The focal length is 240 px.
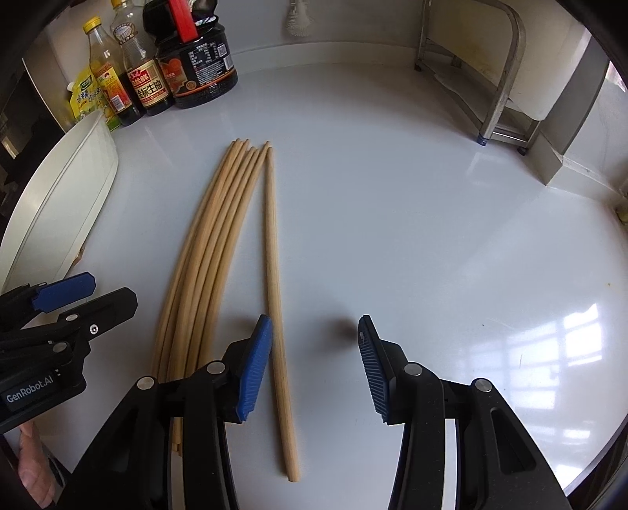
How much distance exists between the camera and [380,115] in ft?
0.673

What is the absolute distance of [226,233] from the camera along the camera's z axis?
0.152 meters

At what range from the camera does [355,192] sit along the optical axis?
0.541 ft

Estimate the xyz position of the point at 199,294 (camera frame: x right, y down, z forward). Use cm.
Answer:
(-7.0, 1.7, 13.5)

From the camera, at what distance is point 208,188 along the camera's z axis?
170 mm

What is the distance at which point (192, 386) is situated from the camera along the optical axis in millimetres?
65

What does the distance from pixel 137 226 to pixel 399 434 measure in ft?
0.818

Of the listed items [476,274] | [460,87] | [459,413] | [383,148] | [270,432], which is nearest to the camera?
[459,413]

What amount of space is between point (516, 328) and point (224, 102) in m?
0.380

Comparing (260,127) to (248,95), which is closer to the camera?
(260,127)

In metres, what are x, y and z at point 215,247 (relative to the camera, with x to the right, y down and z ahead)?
(-0.065, -0.013, 0.148)

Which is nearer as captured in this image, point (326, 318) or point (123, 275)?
point (326, 318)

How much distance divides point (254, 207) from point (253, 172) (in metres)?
0.032

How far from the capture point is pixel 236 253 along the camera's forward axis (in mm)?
151

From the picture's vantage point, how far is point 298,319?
13.2 centimetres

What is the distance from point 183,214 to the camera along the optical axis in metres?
0.169

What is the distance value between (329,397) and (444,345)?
7.1 centimetres

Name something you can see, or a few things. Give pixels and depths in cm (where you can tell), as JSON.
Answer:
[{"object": "chopsticks", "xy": [219, 235], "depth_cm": 15.1}, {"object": "desk", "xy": [392, 235], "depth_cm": 14.9}, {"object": "rack", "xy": [506, 78]}, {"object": "white counter", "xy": [411, 220], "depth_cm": 15.3}]
